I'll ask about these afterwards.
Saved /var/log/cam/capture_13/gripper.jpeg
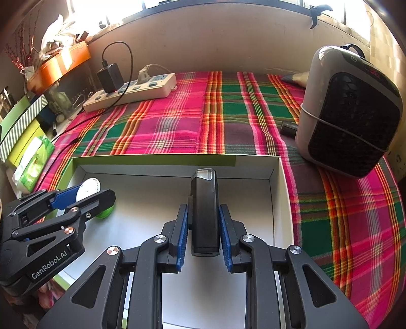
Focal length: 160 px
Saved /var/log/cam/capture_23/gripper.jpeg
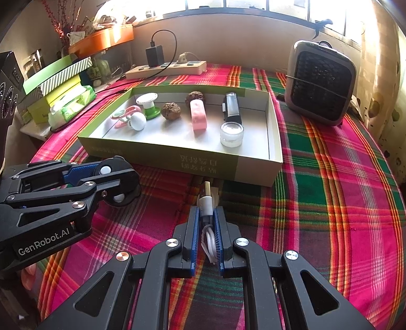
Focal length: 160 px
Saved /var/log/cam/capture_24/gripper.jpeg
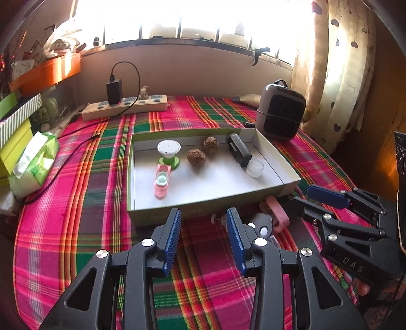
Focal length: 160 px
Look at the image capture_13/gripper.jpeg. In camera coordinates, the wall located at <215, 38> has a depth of 11.3 inches.
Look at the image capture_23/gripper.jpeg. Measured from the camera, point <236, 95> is 8.3 inches away.
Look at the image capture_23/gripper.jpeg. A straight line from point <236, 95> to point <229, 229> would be 7.3 inches long.
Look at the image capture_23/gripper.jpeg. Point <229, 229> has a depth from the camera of 3.5 inches.
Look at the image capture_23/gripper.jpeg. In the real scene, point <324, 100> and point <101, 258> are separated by 13.5 inches, point to point.
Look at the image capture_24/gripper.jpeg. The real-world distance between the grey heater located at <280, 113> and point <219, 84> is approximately 12.9 inches.
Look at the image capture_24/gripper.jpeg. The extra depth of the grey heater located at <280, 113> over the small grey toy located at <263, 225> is 5.8 inches.
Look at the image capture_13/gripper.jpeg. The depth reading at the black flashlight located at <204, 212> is 4.1 inches.
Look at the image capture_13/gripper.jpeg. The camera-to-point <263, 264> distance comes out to 2.2 inches.
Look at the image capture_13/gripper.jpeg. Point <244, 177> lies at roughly 5.6 inches from the camera.
